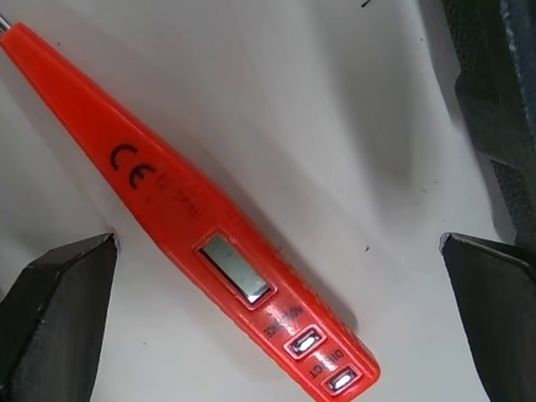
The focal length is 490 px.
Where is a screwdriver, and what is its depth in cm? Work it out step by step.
Position in the image: (189, 217)
Edges: (111, 186), (159, 138)
Size in pixels = sqrt((159 - 111)^2 + (186 - 138)^2) = 68 px
True size ≈ 1.3 cm
Distance = focal length * true size / size in pixels = 490 * 1.3 / 68 = 9.4 cm
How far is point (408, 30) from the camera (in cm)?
9.8
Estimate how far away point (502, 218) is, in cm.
11.8
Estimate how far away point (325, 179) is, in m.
0.107
